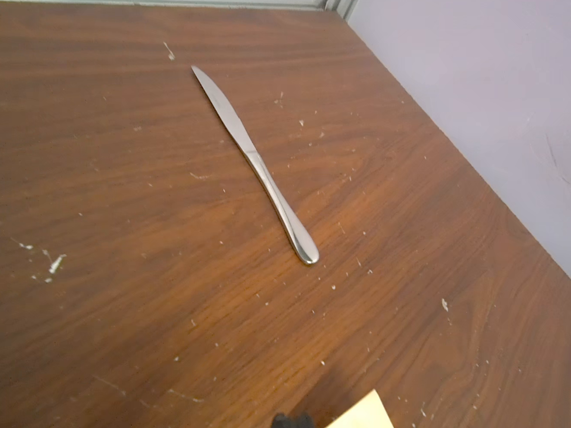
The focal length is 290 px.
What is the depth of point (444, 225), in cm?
29.8
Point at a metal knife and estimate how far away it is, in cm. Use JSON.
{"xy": [303, 244], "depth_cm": 20.5}
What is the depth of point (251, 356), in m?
0.16
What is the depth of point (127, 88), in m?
0.20
